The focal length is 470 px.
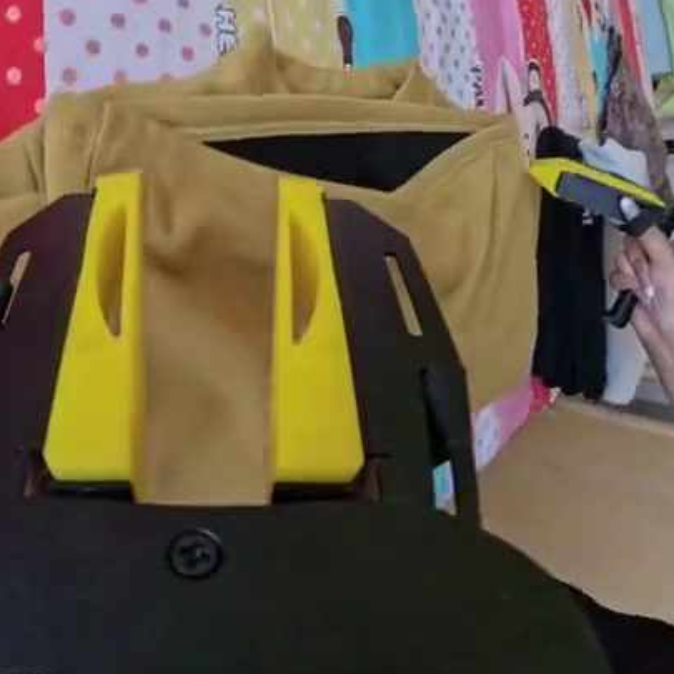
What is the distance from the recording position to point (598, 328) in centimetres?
53.1

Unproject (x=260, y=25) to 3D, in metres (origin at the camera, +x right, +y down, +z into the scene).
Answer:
(-0.037, -0.172, 0.220)

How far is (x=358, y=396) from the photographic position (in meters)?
0.081

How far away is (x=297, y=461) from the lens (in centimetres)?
7.3

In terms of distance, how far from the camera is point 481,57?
1.305ft

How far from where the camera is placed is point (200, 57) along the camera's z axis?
0.656 feet

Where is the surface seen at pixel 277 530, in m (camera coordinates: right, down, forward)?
(-0.006, 0.025, 0.059)

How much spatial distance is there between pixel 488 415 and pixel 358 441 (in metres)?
0.432

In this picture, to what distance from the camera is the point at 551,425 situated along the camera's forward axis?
165.9 centimetres

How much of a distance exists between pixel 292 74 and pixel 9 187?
0.556ft

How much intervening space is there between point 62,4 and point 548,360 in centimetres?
57.2

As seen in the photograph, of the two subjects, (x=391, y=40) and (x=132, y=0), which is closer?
(x=132, y=0)

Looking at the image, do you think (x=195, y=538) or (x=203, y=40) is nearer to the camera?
(x=195, y=538)

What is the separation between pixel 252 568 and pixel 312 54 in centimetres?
28.1

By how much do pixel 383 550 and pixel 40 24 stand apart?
220mm

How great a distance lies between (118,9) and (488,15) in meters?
0.390

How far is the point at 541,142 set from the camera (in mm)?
482

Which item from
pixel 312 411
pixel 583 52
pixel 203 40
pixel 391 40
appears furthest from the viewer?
pixel 583 52

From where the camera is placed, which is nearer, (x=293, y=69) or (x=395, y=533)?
(x=395, y=533)

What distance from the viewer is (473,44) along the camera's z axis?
1.266 feet

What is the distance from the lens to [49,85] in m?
0.152

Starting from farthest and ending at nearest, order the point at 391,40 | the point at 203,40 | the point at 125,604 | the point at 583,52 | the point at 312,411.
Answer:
the point at 583,52 > the point at 391,40 > the point at 203,40 > the point at 312,411 > the point at 125,604

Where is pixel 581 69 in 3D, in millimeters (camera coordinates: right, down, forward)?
(382, -350, 574)
